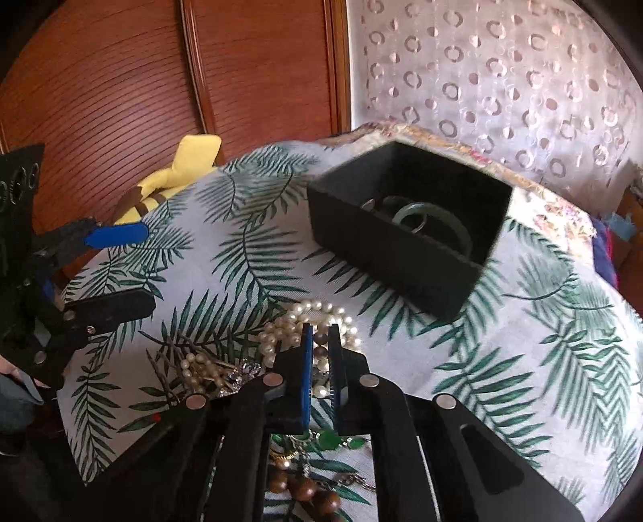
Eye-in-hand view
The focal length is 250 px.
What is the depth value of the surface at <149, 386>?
5.1 in.
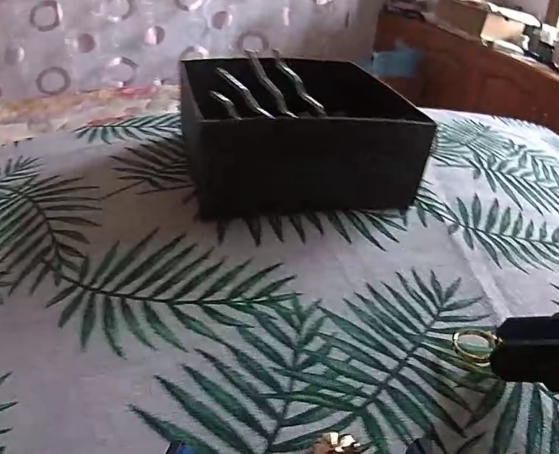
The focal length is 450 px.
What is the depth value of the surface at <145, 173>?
10.8 in.
